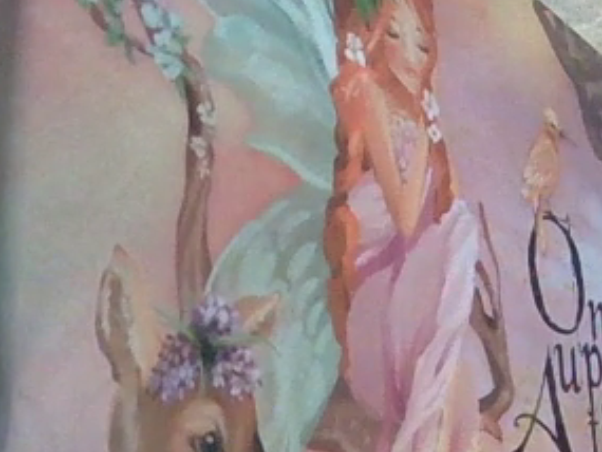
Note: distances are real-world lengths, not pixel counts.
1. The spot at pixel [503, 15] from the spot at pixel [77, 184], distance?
12.5 centimeters
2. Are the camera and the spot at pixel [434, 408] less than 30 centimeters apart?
yes
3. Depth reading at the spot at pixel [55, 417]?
8.4 centimeters
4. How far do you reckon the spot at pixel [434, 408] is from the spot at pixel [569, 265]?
6.7 centimeters
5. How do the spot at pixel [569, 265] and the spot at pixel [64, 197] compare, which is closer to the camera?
the spot at pixel [64, 197]
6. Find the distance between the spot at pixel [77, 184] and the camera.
9.4 centimeters
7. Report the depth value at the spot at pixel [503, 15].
18.9 centimeters
